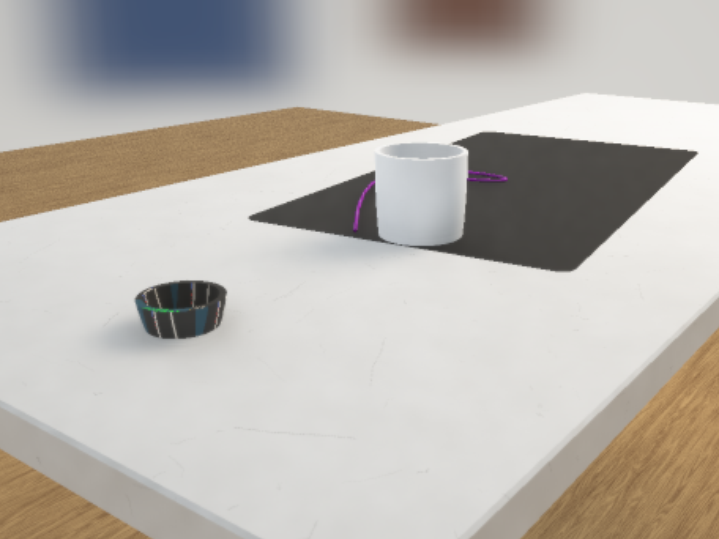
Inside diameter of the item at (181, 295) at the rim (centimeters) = 4.5 centimetres
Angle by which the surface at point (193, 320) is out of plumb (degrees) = 13 deg
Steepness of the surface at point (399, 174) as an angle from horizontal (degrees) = 89 deg
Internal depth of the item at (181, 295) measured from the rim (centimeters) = 1.5 centimetres
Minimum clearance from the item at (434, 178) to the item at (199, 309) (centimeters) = 17.7 centimetres
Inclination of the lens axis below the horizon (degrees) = 19 deg
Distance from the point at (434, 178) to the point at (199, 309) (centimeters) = 22.7 centimetres
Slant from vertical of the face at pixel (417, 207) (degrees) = 2 deg
